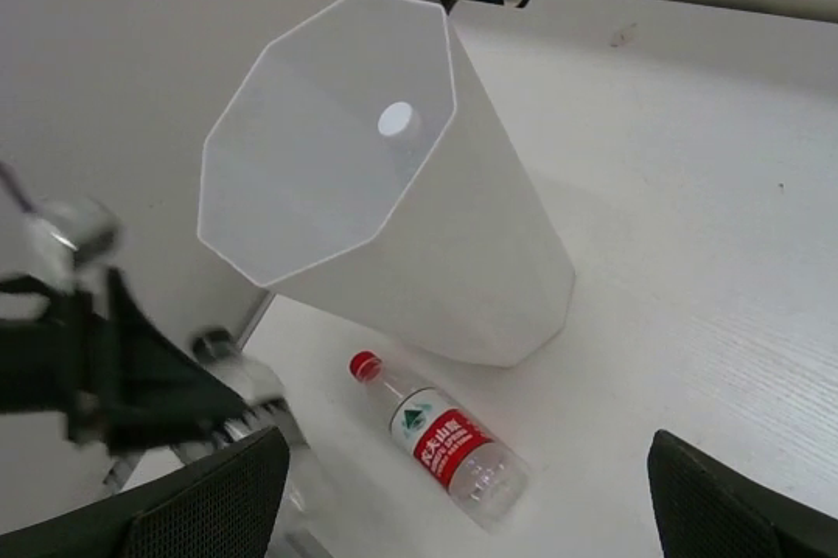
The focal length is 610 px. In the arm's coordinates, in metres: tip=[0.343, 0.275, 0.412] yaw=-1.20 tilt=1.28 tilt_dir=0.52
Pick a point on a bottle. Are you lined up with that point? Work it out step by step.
Bottle: pixel (479, 471)
Where the gripper would land if lowered vertically: (709, 550)
Offset right in the picture ≈ -0.182 m
Offset up in the picture ≈ 0.069 m
Picture right, in the arm's axes = (cos(yaw), sin(yaw)) = (cos(-1.20), sin(-1.20)) = (0.362, -0.932)
Picture up, in the arm's axes = (-sin(yaw), cos(yaw)) = (0.932, 0.362)
Move = offset right * picture right + offset up * picture up = -0.182 * (0.362, -0.932) + 0.069 * (0.932, 0.362) = (-0.002, 0.195) m
Goal = tip + move = (0.343, 0.275) + (-0.002, 0.195) = (0.341, 0.470) m
Length of the move = sqrt((-0.002)^2 + 0.195^2) = 0.195 m
Lined up (within 0.02 m)? 0.195 >= 0.02, so no
